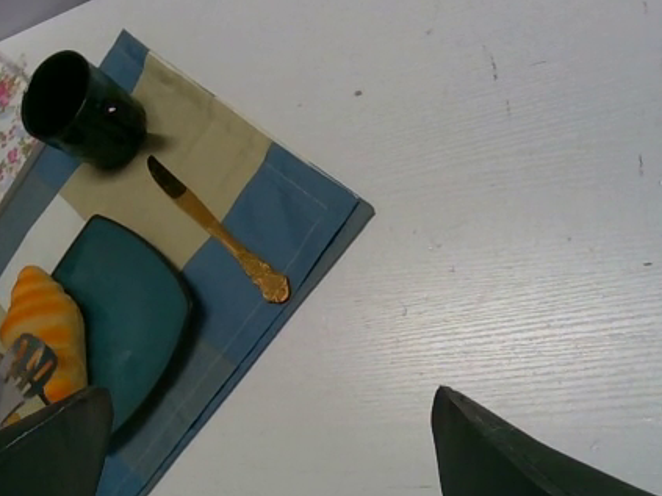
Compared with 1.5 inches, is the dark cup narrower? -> No.
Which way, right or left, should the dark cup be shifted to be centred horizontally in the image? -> Right.
